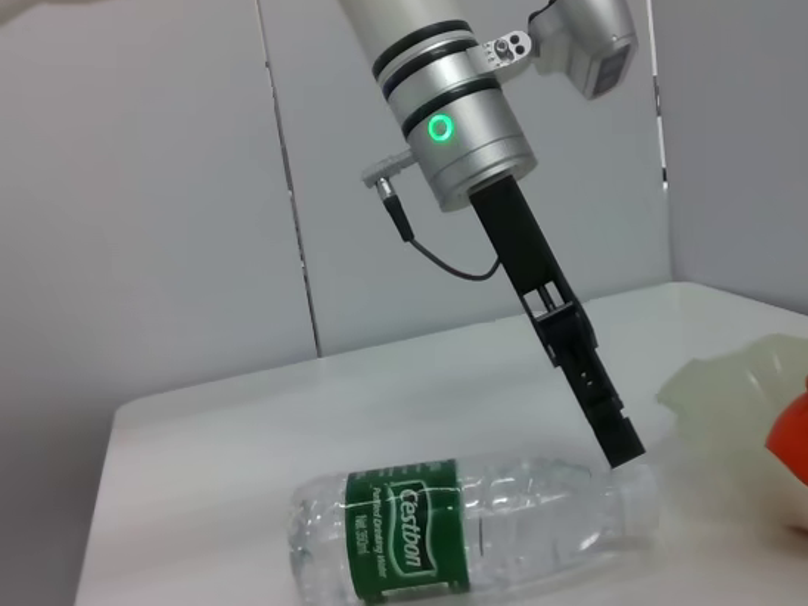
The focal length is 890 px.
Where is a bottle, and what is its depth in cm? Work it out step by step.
Pixel: (490, 524)
Edges: (289, 542), (656, 509)
Size in the image = sqrt((656 - 289)^2 + (542 - 509)^2) = 368 px
Actual size: about 17.6 cm
Depth = focal length * actual size / size in the image = 890 * 17.6 / 368 = 42.6 cm
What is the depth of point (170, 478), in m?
0.621
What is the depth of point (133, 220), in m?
0.809
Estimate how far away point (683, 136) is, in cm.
92.1
